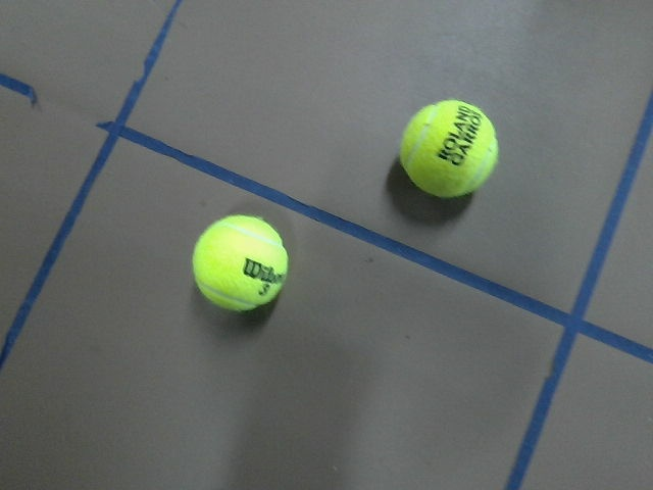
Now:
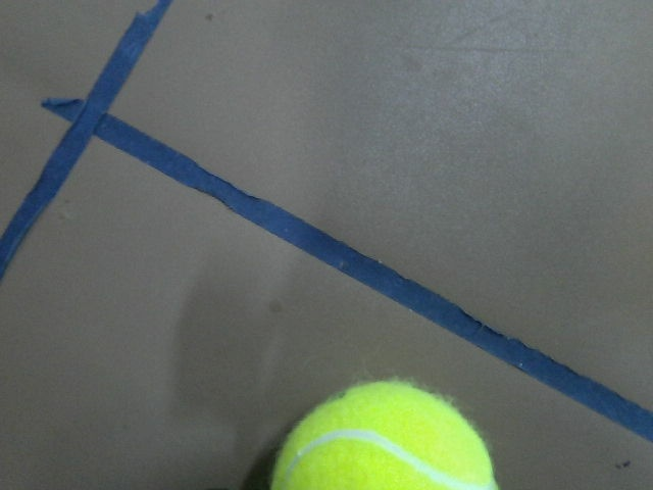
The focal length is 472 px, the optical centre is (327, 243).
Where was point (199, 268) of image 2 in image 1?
[171, 191]
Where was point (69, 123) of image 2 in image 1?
[108, 132]
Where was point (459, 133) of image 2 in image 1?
[287, 115]
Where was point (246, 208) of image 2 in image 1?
[190, 161]
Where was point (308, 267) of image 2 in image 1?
[221, 185]
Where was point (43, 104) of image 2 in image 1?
[96, 125]
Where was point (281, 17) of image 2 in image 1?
[201, 73]
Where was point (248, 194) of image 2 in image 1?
[191, 154]
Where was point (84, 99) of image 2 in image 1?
[114, 121]
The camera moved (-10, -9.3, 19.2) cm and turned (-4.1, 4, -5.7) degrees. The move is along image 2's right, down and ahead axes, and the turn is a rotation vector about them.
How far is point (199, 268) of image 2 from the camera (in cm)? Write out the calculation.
In image 1: (171, 191)
Lens distortion: small
With the camera's turn undone = (171, 191) rotated by (4.1, -4, 5.7) degrees = (139, 137)
Shift in y = 137 - 268 = -131 px
Pixels from centre = 137 - 243 = -106 px
Depth = (focal length * move down - pixels from centre * move ahead) / shift = (472 * (-9.3) - (-106) * 19.2) / (-131) = (-4389.6 - (-2035.2)) / (-131) = -2354.4 / (-131) = 18.0 cm
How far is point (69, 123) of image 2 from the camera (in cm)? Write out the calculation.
In image 1: (108, 132)
Lens distortion: small
With the camera's turn undone = (108, 132) rotated by (4.1, -4, 5.7) degrees = (76, 67)
Shift in y = 67 - 123 = -56 px
Pixels from centre = 67 - 243 = -176 px
Depth = (focal length * move down - pixels from centre * move ahead) / shift = (472 * (-9.3) - (-176) * 19.2) / (-56) = (-4389.6 - (-3379.2)) / (-56) = -1010.4 / (-56) = 18.0 cm
